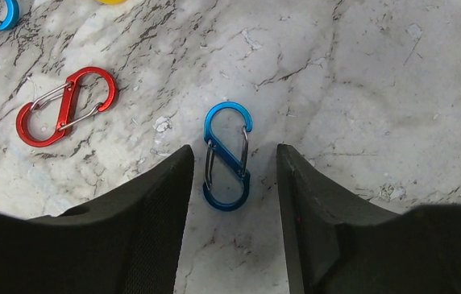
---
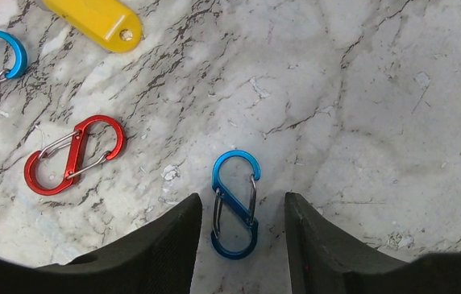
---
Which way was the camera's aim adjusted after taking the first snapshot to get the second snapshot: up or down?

up

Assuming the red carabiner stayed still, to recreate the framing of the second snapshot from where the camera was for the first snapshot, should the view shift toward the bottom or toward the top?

toward the top

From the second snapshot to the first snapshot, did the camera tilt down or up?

down

